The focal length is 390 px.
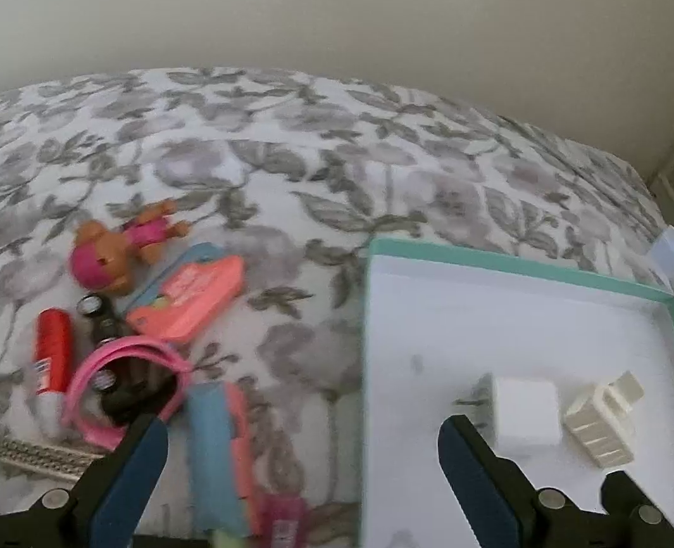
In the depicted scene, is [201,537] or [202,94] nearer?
[201,537]

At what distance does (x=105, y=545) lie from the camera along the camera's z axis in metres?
0.055

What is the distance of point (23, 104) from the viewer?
35.6 centimetres

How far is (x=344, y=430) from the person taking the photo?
0.606 ft

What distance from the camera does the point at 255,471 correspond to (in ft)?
0.543

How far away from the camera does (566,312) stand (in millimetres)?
246

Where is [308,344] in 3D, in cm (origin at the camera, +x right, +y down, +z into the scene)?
(-1.5, 3.9, 21.0)

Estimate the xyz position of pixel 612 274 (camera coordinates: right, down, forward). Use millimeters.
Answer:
(248, -7, 285)

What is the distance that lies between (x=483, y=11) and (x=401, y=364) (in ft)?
1.370

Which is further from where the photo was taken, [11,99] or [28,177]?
[11,99]

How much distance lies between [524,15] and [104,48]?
0.533m

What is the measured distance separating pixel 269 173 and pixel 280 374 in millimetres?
160

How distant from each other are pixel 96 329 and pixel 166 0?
424 mm

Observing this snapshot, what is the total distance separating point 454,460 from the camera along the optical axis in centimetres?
9.0

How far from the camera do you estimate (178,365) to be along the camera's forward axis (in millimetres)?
170

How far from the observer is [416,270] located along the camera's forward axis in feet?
0.781

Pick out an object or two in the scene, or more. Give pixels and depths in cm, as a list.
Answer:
- braided strap (47,458): 13.2 cm

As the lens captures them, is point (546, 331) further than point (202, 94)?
No
